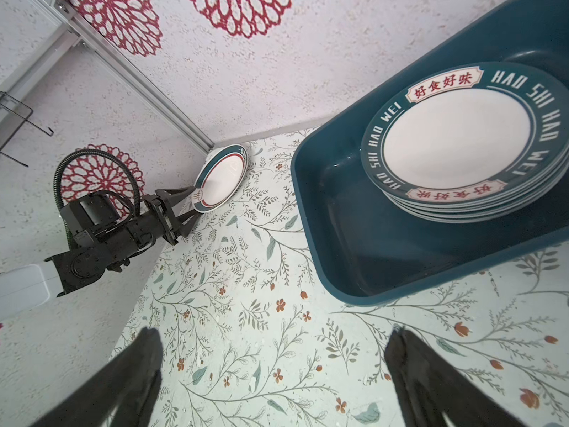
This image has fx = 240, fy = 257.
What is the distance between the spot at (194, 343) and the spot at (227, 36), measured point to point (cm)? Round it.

About 51 centimeters

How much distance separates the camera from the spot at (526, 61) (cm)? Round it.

About 30 centimeters

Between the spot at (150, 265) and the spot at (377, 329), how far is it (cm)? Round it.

About 60 centimeters

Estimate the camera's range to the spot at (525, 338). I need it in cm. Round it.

About 21 centimeters

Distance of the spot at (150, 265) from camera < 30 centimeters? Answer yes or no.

No

